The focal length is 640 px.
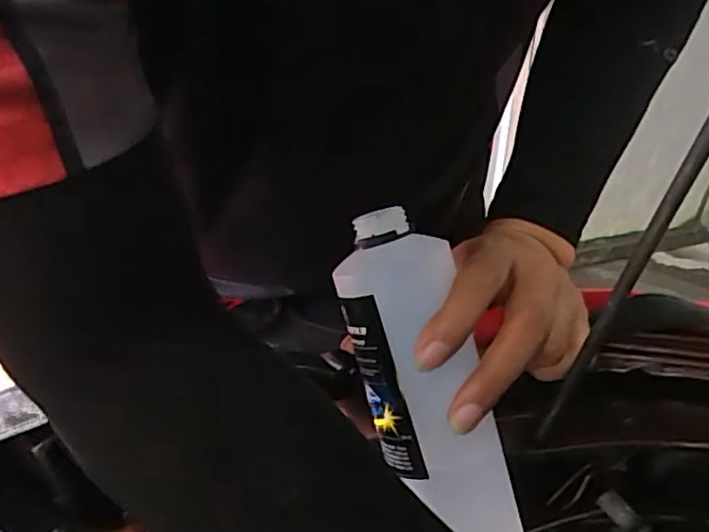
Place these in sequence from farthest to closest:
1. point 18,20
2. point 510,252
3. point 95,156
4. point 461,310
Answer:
1. point 510,252
2. point 461,310
3. point 95,156
4. point 18,20

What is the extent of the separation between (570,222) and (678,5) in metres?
0.150

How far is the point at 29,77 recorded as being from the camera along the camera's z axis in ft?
0.578

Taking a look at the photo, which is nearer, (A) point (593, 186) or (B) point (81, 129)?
(B) point (81, 129)

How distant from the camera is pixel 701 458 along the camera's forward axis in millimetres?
464

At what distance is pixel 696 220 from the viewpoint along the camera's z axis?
184.8cm

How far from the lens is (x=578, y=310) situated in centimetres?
34.7

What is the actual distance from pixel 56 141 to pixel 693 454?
0.472 meters

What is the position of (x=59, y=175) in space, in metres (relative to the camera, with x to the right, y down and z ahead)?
(-0.087, -0.027, 0.186)

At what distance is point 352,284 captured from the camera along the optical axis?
0.319m

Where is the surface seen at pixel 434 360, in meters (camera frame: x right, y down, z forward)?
(0.037, 0.044, 0.298)

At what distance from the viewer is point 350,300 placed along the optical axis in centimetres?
32.1

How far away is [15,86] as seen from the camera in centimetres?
17.6

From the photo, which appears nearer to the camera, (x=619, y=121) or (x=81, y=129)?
(x=81, y=129)

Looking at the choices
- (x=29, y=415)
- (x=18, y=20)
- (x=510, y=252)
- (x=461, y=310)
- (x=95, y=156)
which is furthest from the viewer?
(x=29, y=415)

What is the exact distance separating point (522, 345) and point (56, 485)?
0.338 metres

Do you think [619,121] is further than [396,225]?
Yes

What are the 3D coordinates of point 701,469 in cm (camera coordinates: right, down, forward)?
(25.0, 14.7, 46.1)

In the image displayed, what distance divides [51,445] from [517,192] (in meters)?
0.366

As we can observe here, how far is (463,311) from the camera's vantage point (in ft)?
0.980

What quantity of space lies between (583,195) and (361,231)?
19.2 centimetres

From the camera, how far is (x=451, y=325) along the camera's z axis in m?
0.297

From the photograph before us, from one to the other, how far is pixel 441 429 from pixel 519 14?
217mm
